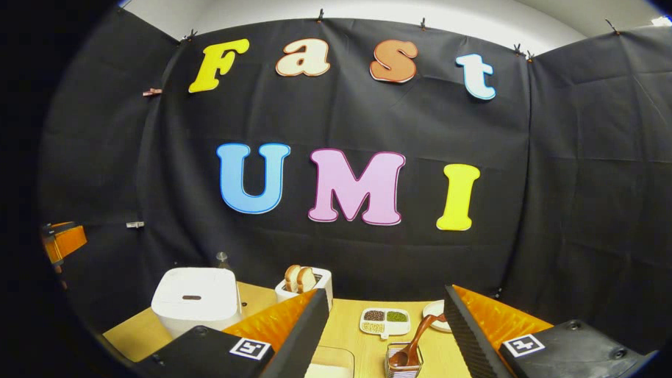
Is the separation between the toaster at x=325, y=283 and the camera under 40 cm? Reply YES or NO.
NO
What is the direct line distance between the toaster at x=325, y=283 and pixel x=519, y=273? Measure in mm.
841
